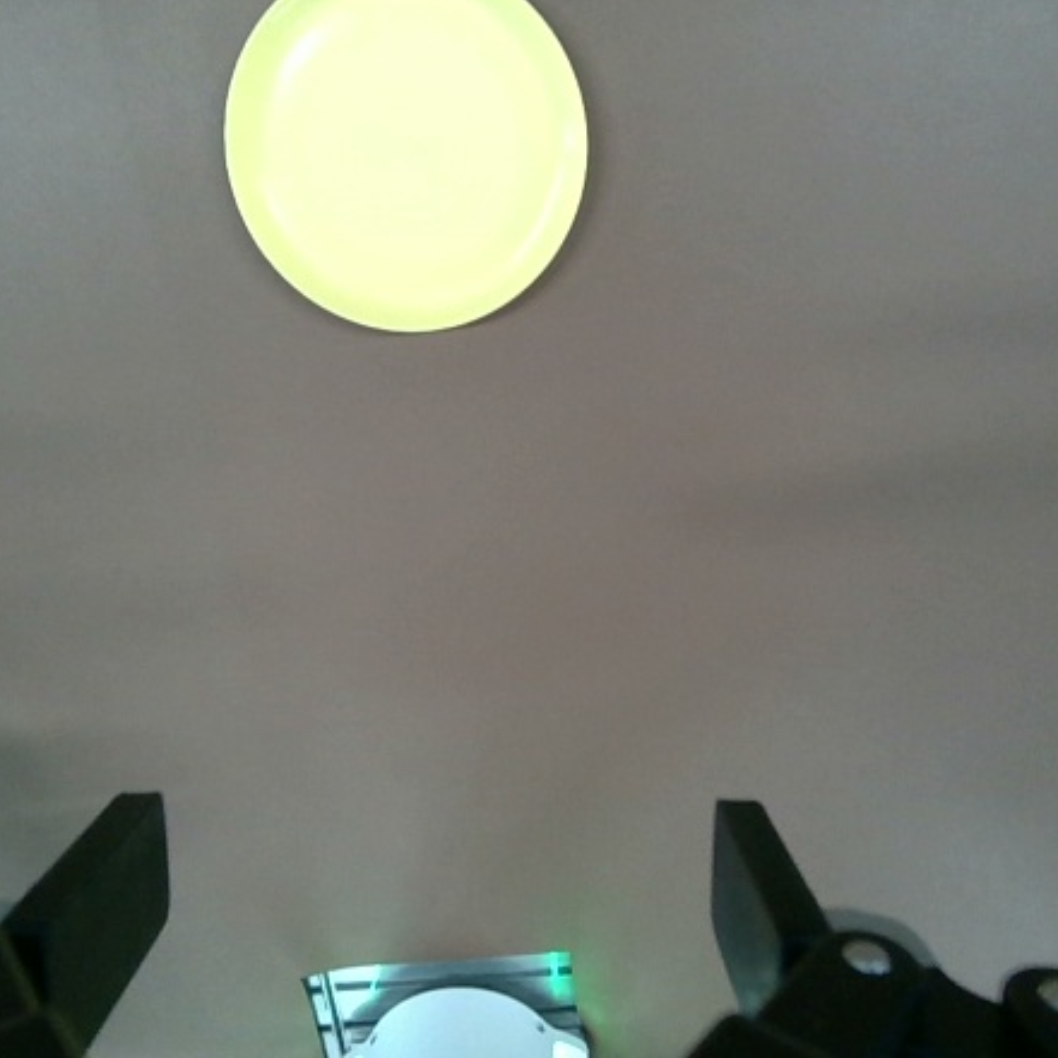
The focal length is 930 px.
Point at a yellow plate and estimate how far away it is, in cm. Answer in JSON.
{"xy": [405, 109], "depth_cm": 47.7}
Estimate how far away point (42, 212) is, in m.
0.50
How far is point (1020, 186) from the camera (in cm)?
48.8
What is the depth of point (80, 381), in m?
0.53
